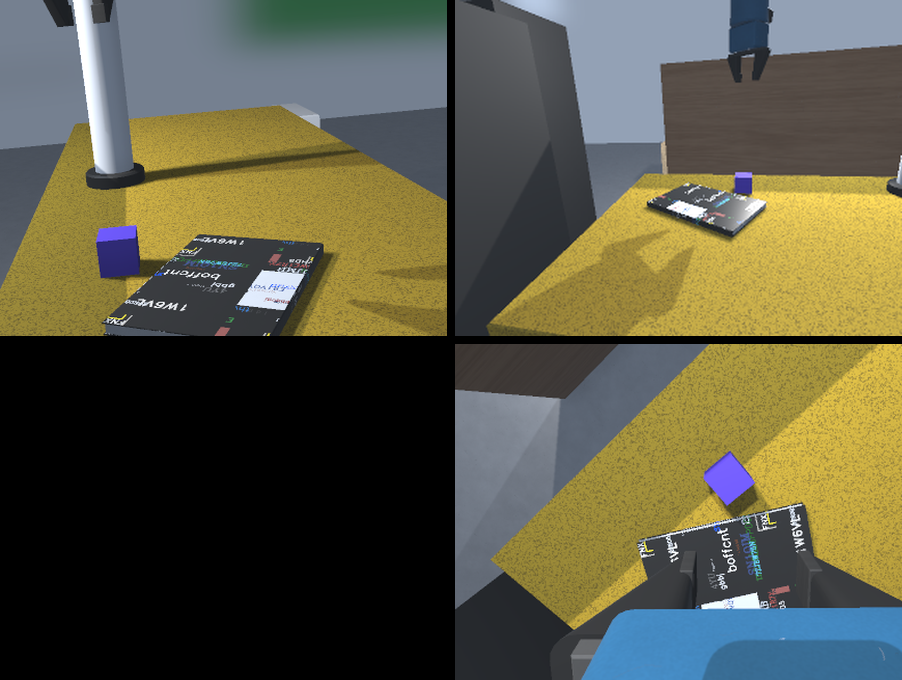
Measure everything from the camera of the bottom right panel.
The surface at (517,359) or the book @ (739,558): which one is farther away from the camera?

surface at (517,359)

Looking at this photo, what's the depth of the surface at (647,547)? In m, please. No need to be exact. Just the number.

0.38

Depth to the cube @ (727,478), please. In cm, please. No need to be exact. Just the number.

32

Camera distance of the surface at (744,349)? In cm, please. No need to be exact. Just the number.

31

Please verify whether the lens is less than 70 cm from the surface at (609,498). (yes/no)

yes

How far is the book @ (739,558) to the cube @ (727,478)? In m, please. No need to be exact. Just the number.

0.11

